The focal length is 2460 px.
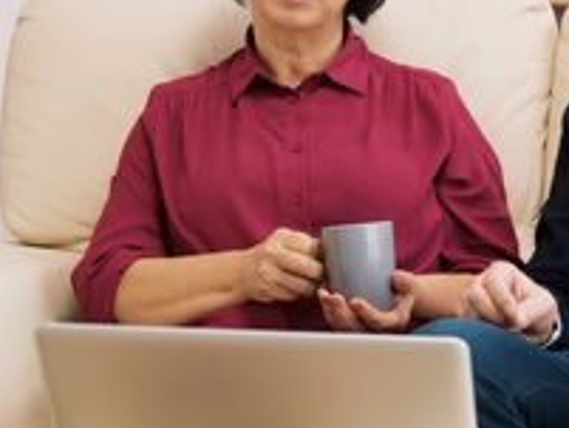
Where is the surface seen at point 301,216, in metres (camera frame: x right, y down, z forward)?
(0.02, 0.00, 2.85)

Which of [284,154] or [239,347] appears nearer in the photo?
[239,347]

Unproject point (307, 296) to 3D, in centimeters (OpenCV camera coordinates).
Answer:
(2, 9, 269)

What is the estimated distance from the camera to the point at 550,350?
8.91 ft

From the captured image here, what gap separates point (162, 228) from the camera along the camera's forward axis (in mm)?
2936

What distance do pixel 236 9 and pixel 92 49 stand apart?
7.6 inches

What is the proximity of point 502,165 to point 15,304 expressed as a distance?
631 millimetres

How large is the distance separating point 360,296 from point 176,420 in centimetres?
53

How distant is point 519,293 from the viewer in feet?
8.63

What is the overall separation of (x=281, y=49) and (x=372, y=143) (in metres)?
0.16

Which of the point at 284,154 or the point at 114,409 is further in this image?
the point at 284,154

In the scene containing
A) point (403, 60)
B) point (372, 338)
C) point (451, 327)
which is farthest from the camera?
point (403, 60)

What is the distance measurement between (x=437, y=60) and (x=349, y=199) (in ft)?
0.98

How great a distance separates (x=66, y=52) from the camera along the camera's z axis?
3183 mm

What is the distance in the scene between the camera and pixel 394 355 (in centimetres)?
183

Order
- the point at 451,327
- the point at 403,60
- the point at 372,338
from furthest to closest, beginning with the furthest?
the point at 403,60 → the point at 451,327 → the point at 372,338

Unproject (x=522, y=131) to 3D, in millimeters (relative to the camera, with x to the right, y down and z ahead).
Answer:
(295, -102, 3051)

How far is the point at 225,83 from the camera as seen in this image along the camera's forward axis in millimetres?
2942

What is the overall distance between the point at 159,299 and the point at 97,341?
84cm

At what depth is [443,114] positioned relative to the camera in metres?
2.88

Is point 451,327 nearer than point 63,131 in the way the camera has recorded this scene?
Yes

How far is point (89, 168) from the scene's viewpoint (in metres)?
3.15

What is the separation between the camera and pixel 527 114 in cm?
306
